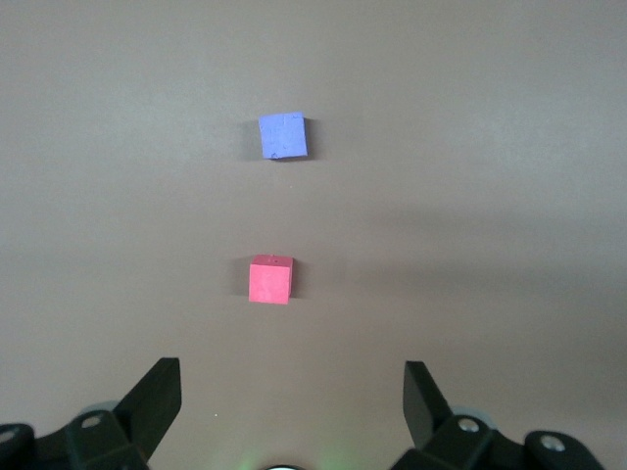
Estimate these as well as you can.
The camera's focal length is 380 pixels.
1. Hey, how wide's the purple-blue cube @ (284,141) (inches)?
2.4in
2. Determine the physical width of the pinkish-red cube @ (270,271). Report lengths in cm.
6.0cm
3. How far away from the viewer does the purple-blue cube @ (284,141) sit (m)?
0.532m
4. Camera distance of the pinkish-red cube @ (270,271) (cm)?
56.8cm
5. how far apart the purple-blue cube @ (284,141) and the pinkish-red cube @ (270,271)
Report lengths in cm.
19.0cm
